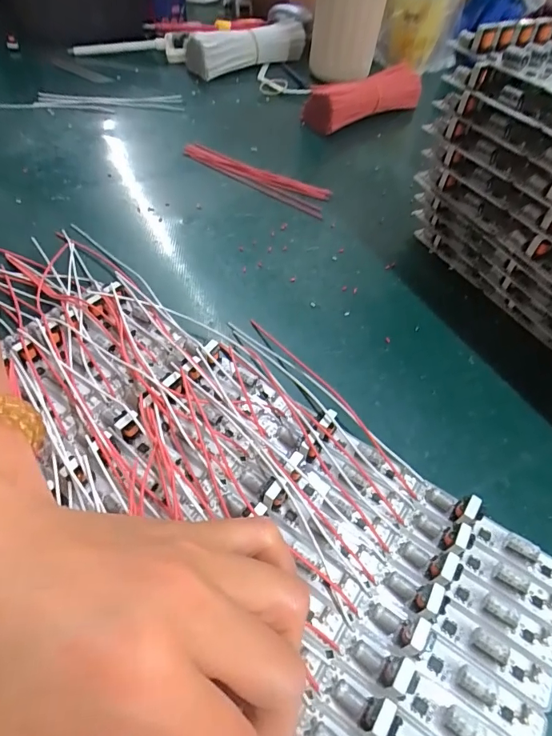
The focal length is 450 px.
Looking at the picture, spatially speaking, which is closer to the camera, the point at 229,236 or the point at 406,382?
the point at 406,382

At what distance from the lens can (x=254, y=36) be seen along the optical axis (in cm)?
47.0

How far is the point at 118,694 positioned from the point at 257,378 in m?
0.158

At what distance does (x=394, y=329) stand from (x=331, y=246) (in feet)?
0.287

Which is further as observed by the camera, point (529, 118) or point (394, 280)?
point (394, 280)

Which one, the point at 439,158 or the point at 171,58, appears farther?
the point at 171,58

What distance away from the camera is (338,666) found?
16.7 cm

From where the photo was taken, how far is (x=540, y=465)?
0.225m

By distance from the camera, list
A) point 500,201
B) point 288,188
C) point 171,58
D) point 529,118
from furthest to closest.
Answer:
point 171,58 > point 288,188 > point 500,201 > point 529,118

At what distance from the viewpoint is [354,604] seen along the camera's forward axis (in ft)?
0.590

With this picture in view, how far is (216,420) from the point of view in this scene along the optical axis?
0.224 meters

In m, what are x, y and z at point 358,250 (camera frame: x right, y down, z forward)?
(0.060, -0.085, 0.324)

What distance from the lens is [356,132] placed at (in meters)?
0.434

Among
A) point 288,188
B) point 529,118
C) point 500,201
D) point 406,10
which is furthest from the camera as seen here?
point 406,10

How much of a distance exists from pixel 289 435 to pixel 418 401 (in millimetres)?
78

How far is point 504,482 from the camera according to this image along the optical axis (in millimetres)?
220

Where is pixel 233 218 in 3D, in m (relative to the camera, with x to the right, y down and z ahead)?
(-0.033, -0.114, 0.340)

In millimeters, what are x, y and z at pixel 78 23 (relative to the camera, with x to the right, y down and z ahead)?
(-285, -495, 644)

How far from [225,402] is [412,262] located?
179mm

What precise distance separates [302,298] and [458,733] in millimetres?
224

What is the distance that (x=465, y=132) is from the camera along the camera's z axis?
25.6cm

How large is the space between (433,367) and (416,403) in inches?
1.10

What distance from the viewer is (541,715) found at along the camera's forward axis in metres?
0.163
